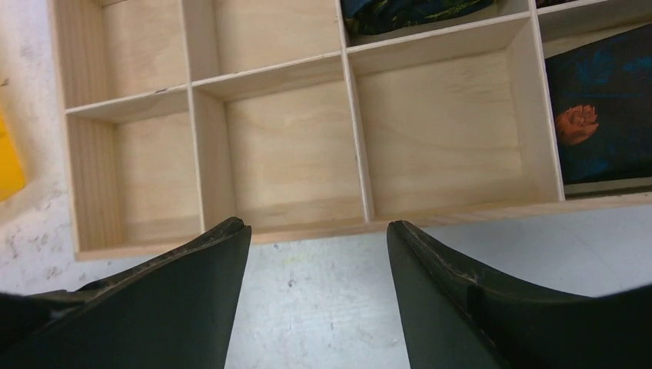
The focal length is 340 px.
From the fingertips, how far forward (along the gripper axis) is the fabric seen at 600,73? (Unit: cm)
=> 7.4 centimetres
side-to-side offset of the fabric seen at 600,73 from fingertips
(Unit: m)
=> Right: 0.149 metres
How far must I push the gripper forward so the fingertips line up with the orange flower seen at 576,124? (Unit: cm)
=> 5.9 centimetres
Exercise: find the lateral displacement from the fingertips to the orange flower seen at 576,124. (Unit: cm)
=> Right: 14.2 centimetres
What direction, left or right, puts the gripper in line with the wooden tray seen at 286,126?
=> Left
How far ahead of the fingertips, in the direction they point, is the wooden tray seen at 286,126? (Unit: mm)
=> 122 millimetres
